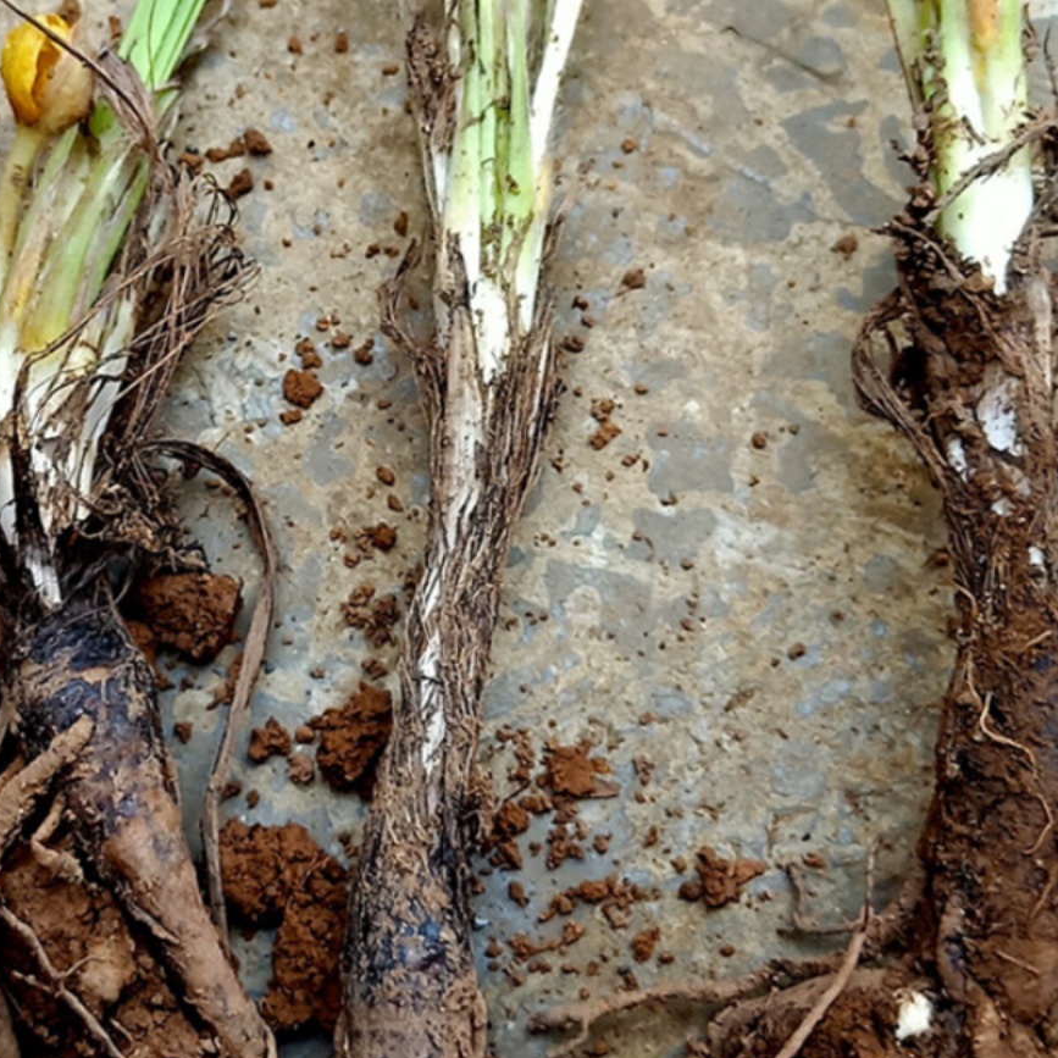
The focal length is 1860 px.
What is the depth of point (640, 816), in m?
0.21
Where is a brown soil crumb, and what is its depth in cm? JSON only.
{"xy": [297, 914], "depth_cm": 20.3}
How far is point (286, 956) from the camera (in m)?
0.20
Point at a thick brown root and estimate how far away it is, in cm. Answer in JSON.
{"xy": [140, 835], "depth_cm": 19.6}
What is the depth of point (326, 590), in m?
0.21
